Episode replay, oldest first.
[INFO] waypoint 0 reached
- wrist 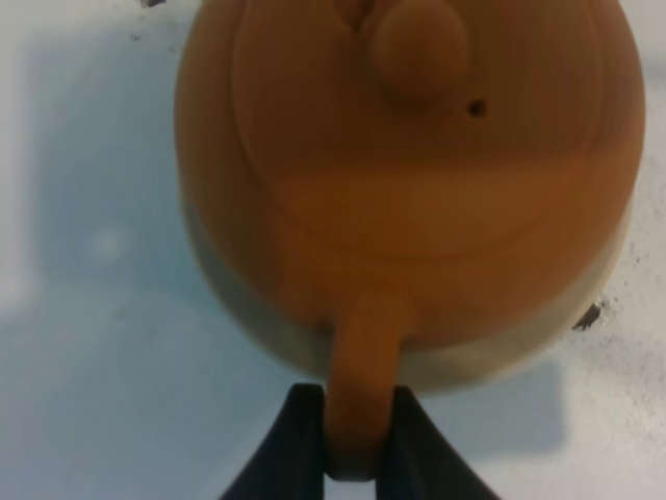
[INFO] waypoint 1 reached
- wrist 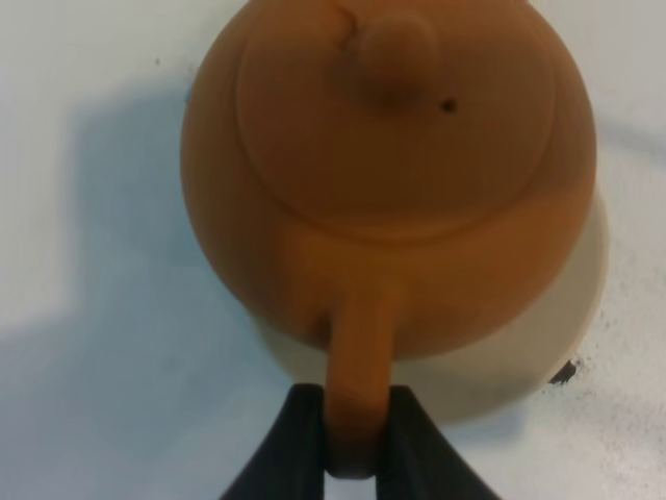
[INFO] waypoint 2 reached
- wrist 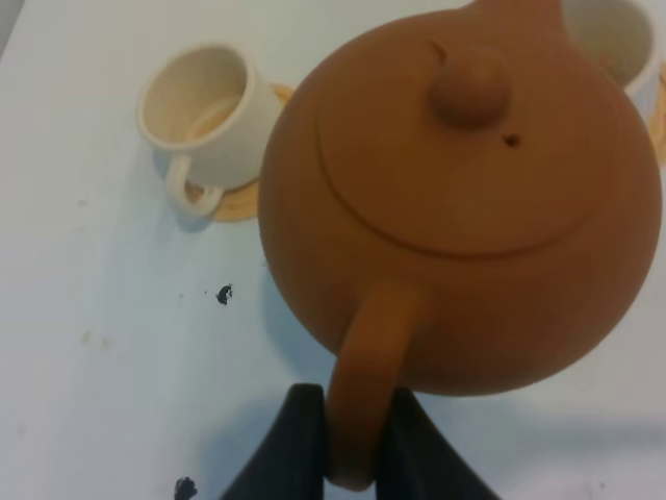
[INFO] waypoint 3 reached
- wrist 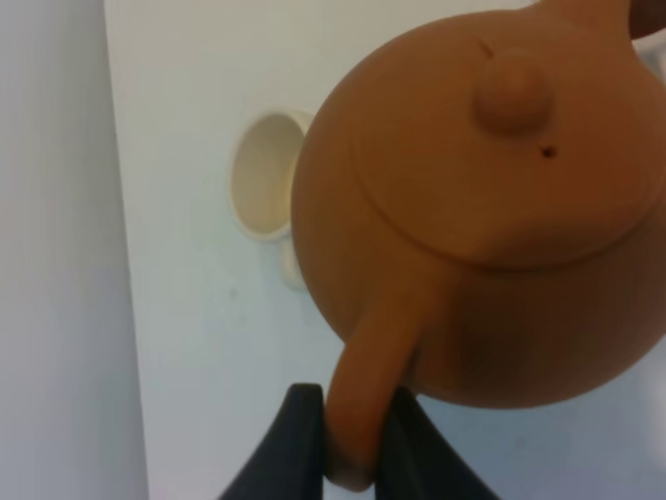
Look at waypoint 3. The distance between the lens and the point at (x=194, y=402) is three hundred forty-three millimetres.
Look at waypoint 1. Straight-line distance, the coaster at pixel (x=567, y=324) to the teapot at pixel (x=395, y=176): ninety-six millimetres.
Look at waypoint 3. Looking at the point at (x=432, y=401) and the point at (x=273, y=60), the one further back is the point at (x=273, y=60).
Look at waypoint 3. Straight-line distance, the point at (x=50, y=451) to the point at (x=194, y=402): one hundred eleven millimetres.
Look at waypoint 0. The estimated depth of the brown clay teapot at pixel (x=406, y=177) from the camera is one hundred nine millimetres.
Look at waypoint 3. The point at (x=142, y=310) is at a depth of three hundred eighty-six millimetres.
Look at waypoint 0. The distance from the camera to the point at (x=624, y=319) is one hundred sixty-four millimetres.
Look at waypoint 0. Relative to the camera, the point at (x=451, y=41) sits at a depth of one hundred six millimetres.
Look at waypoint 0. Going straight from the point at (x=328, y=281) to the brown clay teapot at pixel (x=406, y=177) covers twenty-two millimetres.
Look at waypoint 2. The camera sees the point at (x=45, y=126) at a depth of three hundred forty millimetres.
